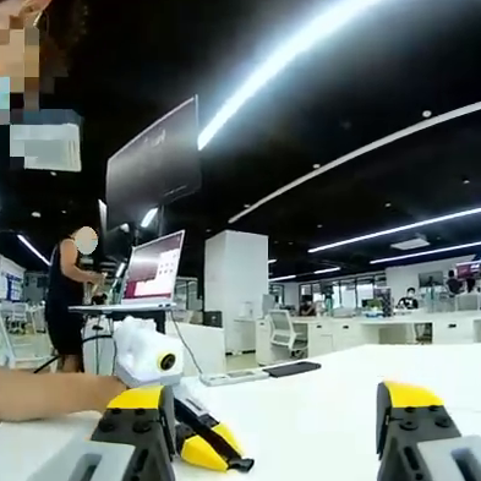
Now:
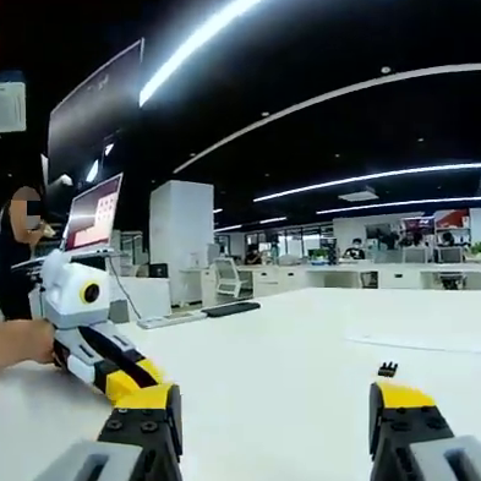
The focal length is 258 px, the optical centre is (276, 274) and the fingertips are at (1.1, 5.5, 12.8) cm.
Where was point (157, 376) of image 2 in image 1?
[231, 441]
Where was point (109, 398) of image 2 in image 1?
[185, 459]
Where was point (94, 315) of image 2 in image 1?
[168, 379]
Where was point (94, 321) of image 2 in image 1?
[168, 384]
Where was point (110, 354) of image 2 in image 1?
[186, 419]
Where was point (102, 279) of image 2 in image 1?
[177, 349]
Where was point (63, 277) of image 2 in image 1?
[138, 343]
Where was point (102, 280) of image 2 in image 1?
[177, 350]
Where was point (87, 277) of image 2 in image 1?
[163, 346]
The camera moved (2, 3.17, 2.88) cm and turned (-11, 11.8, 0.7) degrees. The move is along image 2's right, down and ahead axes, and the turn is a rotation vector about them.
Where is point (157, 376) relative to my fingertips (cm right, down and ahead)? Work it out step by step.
Match in image 1: (231, 441)
Lens distortion: too large to triangulate
Estimated depth: about 21.8 cm
Right of the camera: about -11.6 cm
Down from the camera: about 9.9 cm
From the fingertips = (right, down, depth) - fingertips = (-11.6, 9.9, 21.8) - (1.1, 5.5, 12.8) = (-12.7, 4.4, 9.0) cm
Between the fingers? no
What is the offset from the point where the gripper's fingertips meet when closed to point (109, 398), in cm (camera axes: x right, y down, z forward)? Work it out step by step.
Match in image 1: (185, 459)
Lens distortion: too large to triangulate
Estimated depth: about 18.1 cm
Right of the camera: about -15.4 cm
Down from the camera: about 11.5 cm
From the fingertips = (right, down, depth) - fingertips = (-15.4, 11.5, 18.1) - (1.1, 5.5, 12.8) = (-16.5, 6.0, 5.3) cm
Between the fingers? no
